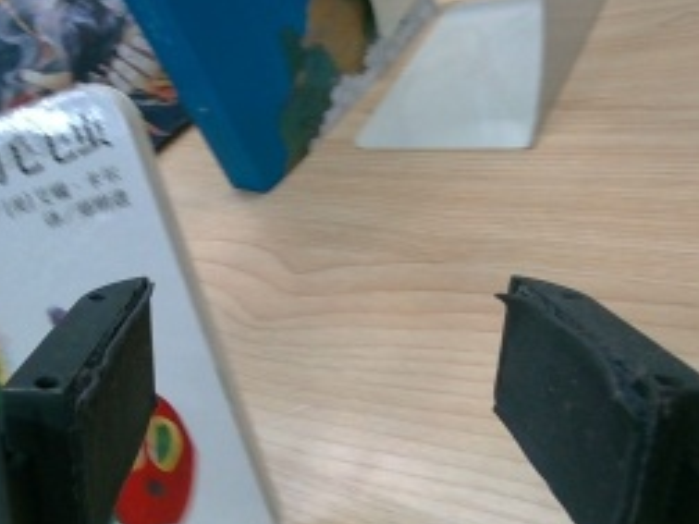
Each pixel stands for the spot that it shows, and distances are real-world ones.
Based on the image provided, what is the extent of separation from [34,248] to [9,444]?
8.9 cm

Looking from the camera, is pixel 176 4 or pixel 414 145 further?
pixel 414 145

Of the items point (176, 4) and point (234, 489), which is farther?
point (176, 4)

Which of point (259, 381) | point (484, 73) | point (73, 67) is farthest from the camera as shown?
point (73, 67)

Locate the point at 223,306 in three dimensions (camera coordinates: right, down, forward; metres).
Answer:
(-0.052, 0.018, 0.241)

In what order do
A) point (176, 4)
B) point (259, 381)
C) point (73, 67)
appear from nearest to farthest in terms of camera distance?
point (259, 381) → point (176, 4) → point (73, 67)

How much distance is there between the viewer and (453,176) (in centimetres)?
25.1

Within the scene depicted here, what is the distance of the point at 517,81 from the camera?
28.1 centimetres

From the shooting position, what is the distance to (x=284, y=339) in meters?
0.217

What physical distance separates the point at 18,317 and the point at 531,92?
222mm

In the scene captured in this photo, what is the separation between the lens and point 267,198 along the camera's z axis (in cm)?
28.5

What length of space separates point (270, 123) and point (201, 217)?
2.30 inches

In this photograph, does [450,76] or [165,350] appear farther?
[450,76]

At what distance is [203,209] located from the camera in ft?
0.982

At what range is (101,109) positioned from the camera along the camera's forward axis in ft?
0.439

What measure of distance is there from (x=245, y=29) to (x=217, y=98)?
0.032m

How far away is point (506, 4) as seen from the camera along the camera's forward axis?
33.7 cm

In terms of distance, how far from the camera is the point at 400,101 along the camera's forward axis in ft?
0.997

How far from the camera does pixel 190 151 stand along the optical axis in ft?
1.146

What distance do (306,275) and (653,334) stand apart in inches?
4.66

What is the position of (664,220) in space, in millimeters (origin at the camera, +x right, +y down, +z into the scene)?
(97, -13, 200)

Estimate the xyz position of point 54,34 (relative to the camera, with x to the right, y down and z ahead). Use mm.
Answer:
(-171, -132, 333)

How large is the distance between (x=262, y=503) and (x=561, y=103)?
198mm
